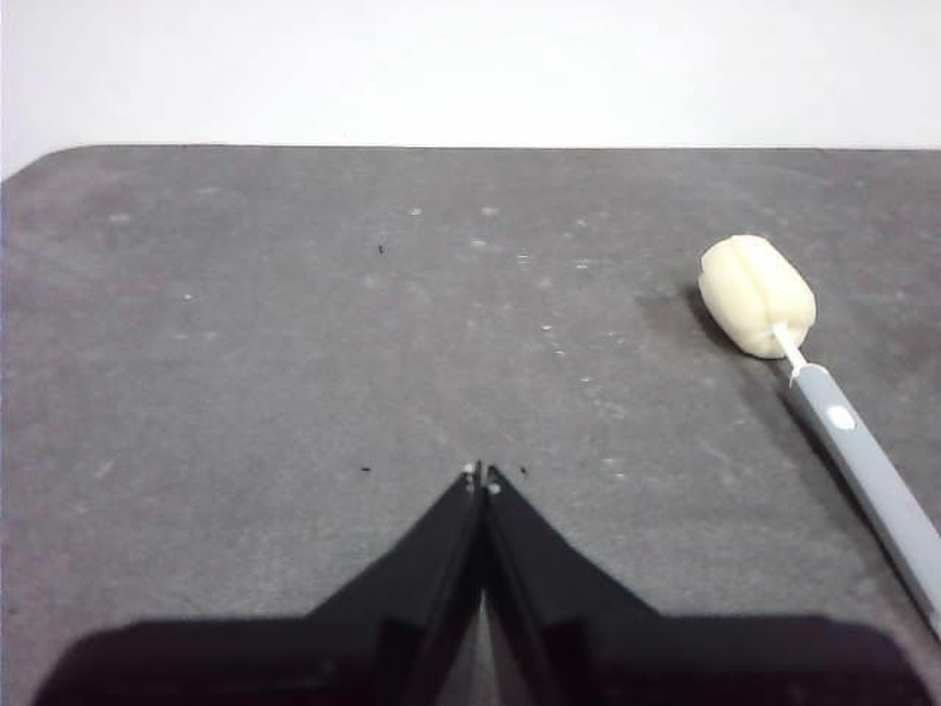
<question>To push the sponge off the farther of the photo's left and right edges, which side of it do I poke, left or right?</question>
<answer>right</answer>
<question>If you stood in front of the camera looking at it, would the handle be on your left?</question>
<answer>yes</answer>
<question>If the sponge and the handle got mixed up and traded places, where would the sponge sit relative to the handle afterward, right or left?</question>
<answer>right</answer>
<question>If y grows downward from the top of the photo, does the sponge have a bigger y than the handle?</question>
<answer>no</answer>
